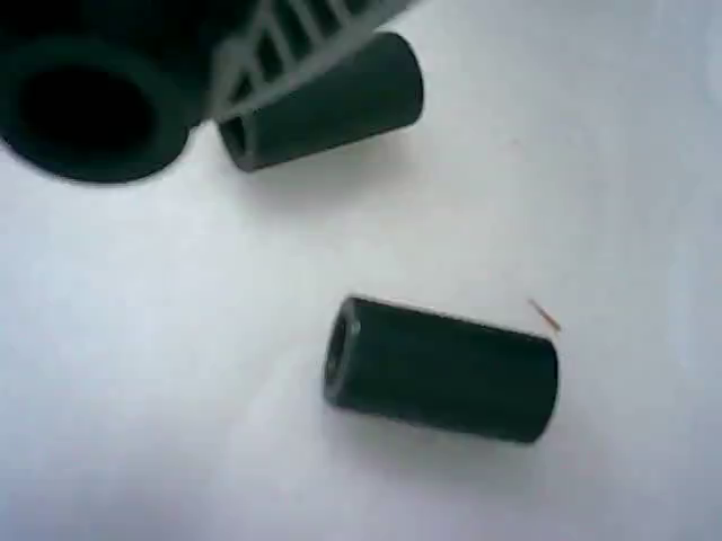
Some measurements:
<question>What is the depth value of point (256,182)?</question>
<answer>19.7 centimeters</answer>
